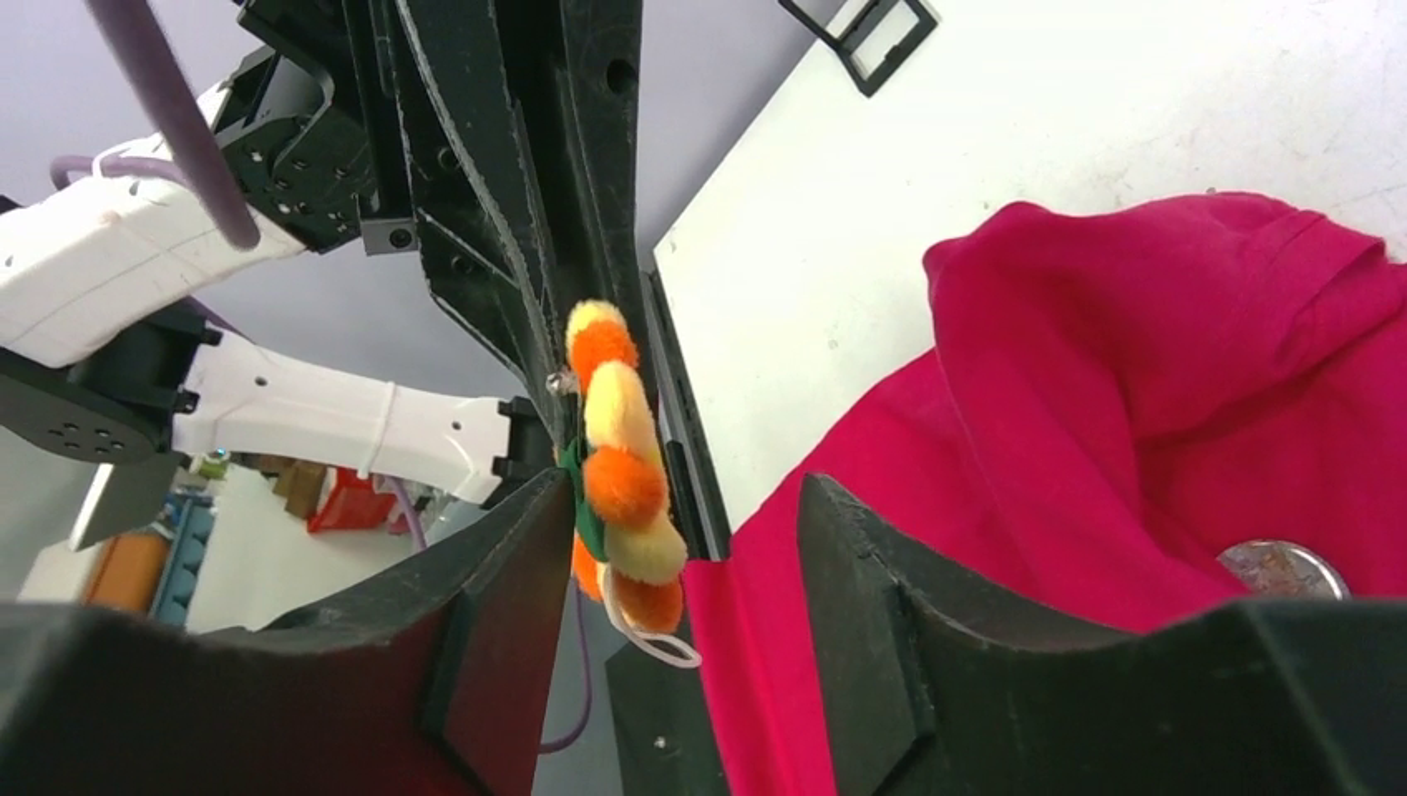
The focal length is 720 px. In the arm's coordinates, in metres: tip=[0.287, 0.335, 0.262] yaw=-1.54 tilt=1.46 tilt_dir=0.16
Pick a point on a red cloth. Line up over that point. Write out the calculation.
Red cloth: at (1150, 413)
Going straight down, the gripper lands at: (683, 485)
Error right in the image ≈ 0.034 m
Error up in the image ≈ 0.073 m
Image right, in the arm's axes = (cos(yaw), sin(yaw)) = (cos(-1.54), sin(-1.54)) = (0.031, -1.000)
Image up, in the arm's axes = (-sin(yaw), cos(yaw)) = (1.000, 0.031)
Move = error right × image right + error up × image up = 0.034 × (0.031, -1.000) + 0.073 × (1.000, 0.031) = (0.074, -0.032) m
New position = tip + move = (0.287, 0.335) + (0.074, -0.032) = (0.361, 0.303) m
Length of the move = √(0.074² + (-0.032)²) = 0.081 m
Lined up before moving (within 0.02 m)? 0.081 ≥ 0.02, so no
